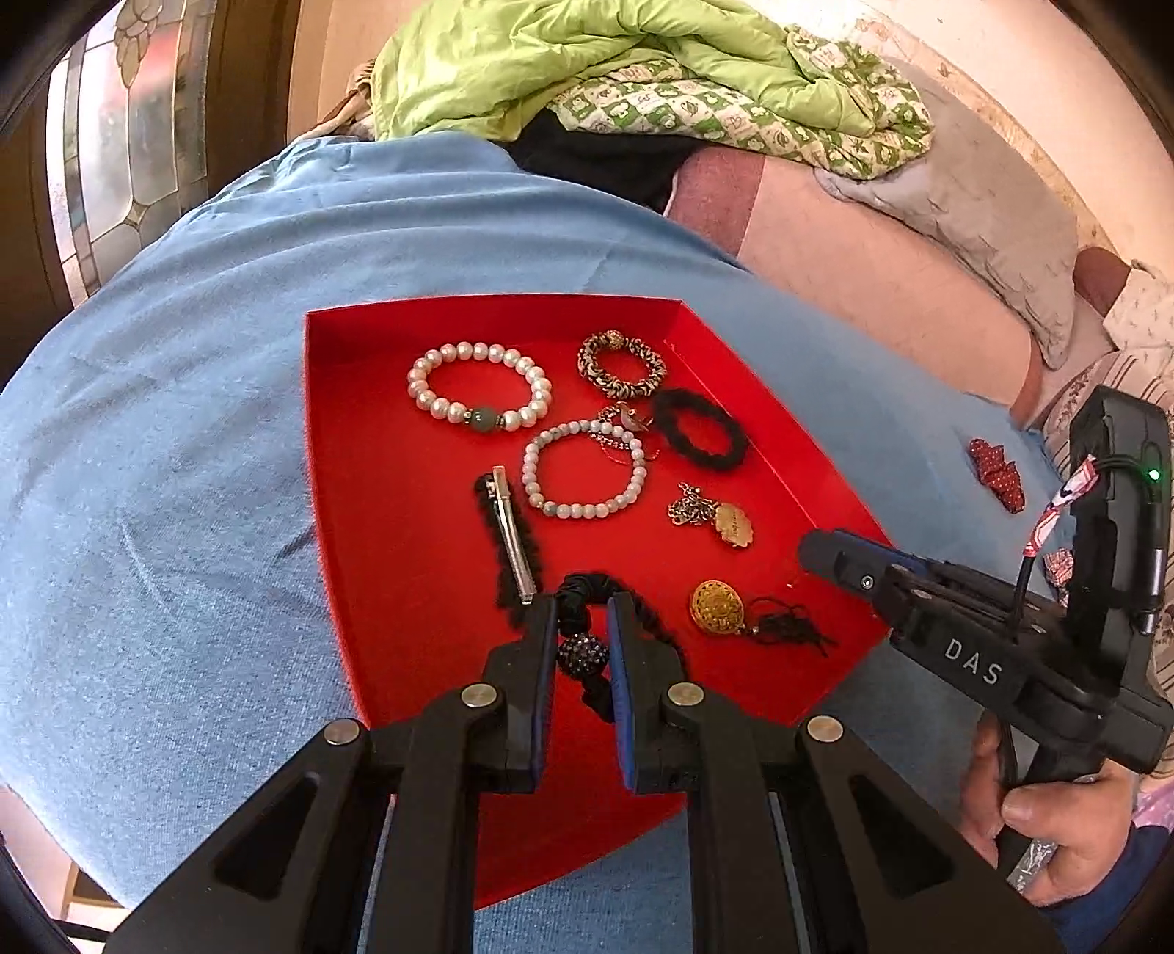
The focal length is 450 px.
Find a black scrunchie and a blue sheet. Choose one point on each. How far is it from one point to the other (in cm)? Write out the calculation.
Black scrunchie: at (670, 402), depth ≈ 24.5 cm
Blue sheet: at (205, 571), depth ≈ 12.4 cm
Offset across the image ≈ 20.7 cm
Depth offset = 24.5 − 12.4 = 12.1 cm
Total distance = √(offset across the image² + depth offset²) = √(20.7² + 12.1²) = 24.0 cm
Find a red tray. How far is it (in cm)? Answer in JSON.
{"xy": [409, 561], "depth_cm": 15.4}
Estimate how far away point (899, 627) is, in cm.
10.7
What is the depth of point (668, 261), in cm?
42.3
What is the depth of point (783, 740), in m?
0.068
